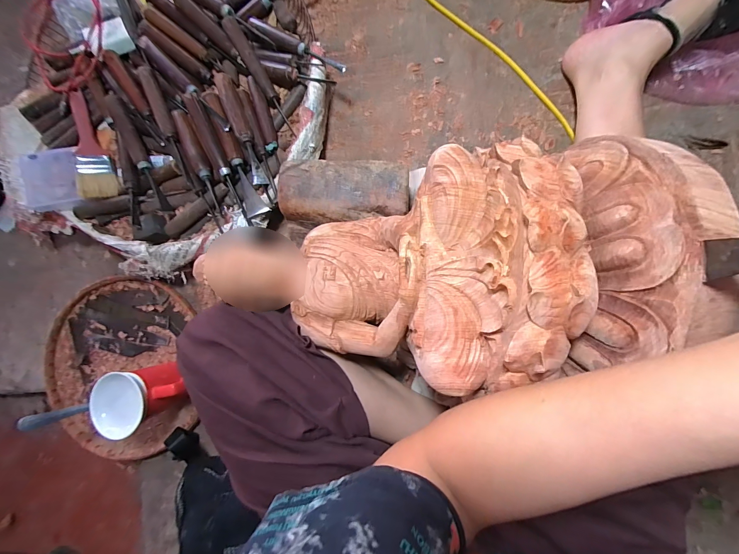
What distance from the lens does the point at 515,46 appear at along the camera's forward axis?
460 mm

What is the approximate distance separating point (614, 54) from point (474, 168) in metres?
0.30

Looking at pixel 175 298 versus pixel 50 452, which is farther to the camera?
pixel 50 452

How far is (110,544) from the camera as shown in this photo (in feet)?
2.05

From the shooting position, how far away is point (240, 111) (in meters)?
0.43

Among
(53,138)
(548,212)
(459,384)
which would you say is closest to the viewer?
(548,212)

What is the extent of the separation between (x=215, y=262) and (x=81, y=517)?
2.473 ft

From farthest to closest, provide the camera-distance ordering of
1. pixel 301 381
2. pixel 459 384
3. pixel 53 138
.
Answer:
pixel 53 138, pixel 301 381, pixel 459 384

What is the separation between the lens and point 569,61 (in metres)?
0.43

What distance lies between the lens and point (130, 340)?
564mm

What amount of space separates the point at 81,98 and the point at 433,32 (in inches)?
22.50

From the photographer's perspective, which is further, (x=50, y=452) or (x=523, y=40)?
(x=50, y=452)

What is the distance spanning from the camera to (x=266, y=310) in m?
0.35

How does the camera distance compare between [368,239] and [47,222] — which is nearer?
[368,239]

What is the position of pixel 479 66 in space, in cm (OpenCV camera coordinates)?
(16.4, -31.3, 46.5)

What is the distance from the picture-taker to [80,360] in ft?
1.91

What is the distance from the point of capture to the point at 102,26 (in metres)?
0.49

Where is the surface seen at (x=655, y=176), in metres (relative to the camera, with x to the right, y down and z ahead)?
(0.192, -0.067, 0.210)

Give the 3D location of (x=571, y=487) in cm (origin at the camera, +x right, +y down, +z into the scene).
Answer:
(10.8, 11.2, 16.7)

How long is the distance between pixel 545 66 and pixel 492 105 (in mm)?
91

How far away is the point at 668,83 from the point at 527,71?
17.8 centimetres

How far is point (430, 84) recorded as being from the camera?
0.47 m

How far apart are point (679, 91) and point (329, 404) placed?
1.971ft
